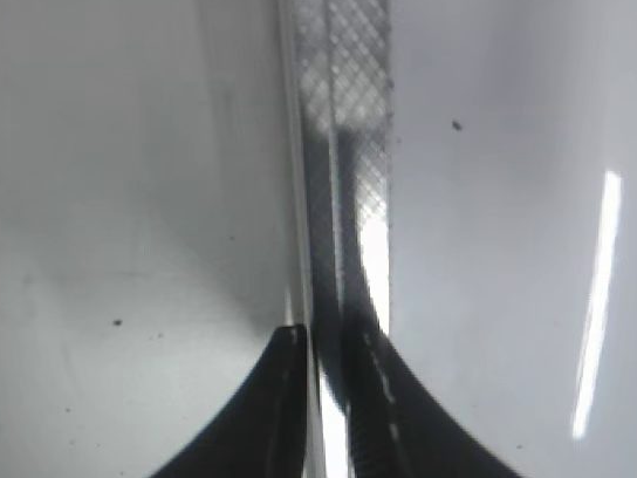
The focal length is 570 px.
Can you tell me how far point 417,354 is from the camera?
0.135 meters

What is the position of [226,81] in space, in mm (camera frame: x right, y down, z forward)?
(-17, -29, 103)

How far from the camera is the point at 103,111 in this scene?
0.106 metres

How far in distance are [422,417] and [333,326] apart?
0.034 metres

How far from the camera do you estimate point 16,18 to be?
0.097 m

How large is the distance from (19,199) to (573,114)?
0.366 feet

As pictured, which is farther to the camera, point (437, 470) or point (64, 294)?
point (64, 294)

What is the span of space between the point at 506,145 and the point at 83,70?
0.083 meters

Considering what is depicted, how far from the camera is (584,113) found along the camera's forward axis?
119 mm

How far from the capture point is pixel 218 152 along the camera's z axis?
0.361 feet

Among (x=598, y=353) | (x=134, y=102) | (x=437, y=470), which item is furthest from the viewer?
(x=598, y=353)

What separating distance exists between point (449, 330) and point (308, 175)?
5.4cm

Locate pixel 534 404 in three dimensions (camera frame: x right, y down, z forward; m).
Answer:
(0.055, 0.042, 0.151)

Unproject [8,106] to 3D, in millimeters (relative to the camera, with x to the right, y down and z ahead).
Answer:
(-56, -24, 103)

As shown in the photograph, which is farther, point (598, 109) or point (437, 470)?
point (598, 109)

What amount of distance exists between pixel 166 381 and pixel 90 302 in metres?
0.026

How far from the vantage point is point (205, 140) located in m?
0.109

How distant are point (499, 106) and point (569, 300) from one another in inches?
2.00

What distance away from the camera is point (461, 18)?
0.351 ft

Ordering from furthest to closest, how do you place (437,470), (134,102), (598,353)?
1. (598,353)
2. (134,102)
3. (437,470)

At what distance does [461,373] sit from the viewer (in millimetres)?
140

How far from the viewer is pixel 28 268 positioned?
0.384ft
